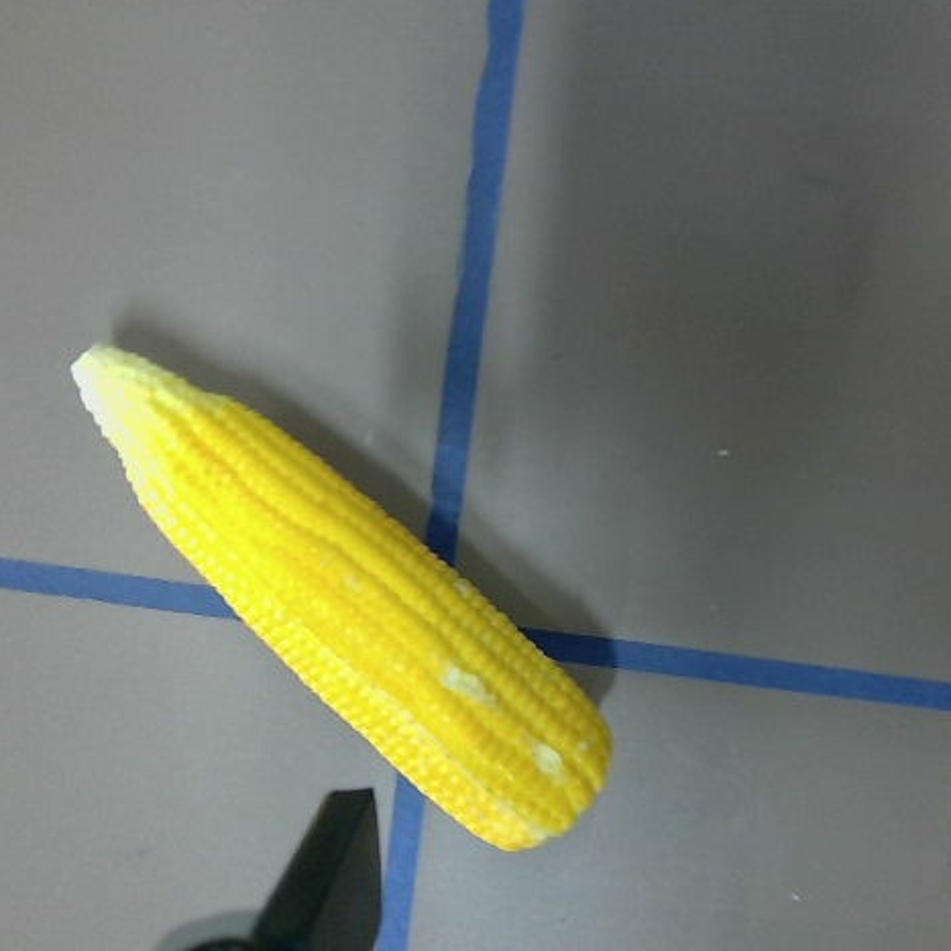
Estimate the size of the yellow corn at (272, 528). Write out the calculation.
True span ≈ 19.2 cm
Edges: (82, 354), (581, 811)
Apparent span = √((581 - 82)² + (811 - 354)²) = 677 px
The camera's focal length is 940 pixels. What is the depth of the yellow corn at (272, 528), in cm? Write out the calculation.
Distance = focal length × true span / apparent span = 940 × 19.2 / 677 = 26.7 cm
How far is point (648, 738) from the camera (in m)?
0.31
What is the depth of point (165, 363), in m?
0.28
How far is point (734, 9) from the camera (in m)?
0.26
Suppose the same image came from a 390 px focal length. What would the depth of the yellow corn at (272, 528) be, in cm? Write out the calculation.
Distance = focal length × true span / apparent span = 390 × 19.2 / 677 = 11.1 cm
